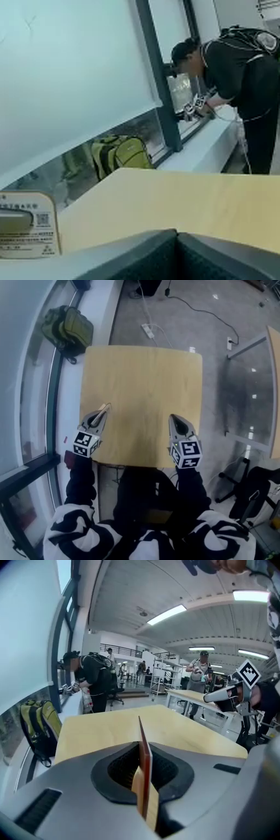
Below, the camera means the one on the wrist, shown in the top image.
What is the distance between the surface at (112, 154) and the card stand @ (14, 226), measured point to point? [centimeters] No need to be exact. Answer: 66cm
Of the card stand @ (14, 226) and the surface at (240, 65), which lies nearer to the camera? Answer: the card stand @ (14, 226)
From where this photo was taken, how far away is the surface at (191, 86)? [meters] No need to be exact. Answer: 2.05m
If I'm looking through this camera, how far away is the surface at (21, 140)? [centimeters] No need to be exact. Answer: 82cm
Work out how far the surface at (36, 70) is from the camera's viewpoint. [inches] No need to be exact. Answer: 34in
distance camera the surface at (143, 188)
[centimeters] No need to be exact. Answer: 48cm
